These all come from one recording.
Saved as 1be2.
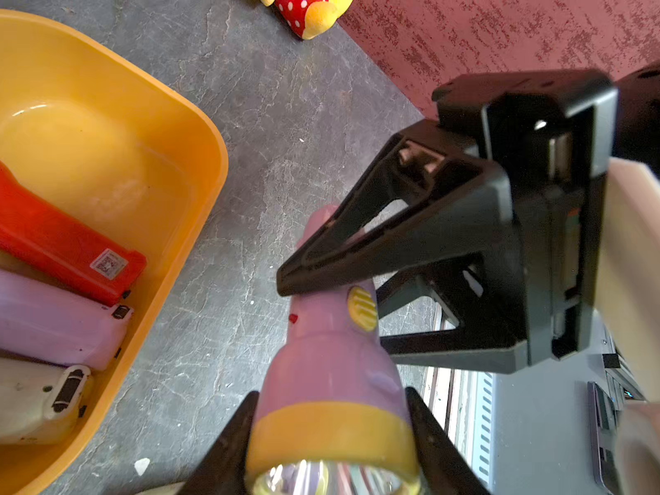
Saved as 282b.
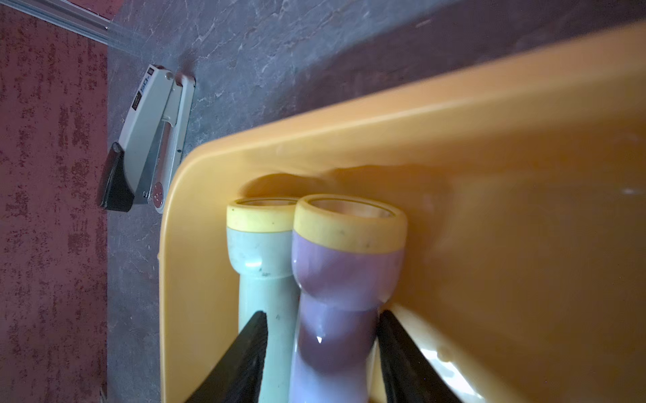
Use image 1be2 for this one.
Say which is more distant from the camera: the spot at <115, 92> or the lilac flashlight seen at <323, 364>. Of the spot at <115, 92> and the lilac flashlight seen at <323, 364>, the camera is farther from the spot at <115, 92>.
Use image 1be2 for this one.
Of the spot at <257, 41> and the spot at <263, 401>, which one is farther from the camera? Measured from the camera, the farther of the spot at <263, 401> and the spot at <257, 41> is the spot at <257, 41>.
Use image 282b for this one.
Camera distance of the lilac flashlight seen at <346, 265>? The image puts the lilac flashlight seen at <346, 265> at a depth of 0.071 metres.
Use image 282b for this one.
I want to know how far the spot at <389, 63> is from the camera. In camera coordinates, the spot at <389, 63> has a depth of 0.112 metres.
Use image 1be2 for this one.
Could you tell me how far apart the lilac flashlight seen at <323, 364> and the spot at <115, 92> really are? As the crow flies, the lilac flashlight seen at <323, 364> to the spot at <115, 92> is 0.256 metres.
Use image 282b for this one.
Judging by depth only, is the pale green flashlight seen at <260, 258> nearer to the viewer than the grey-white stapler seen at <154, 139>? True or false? true
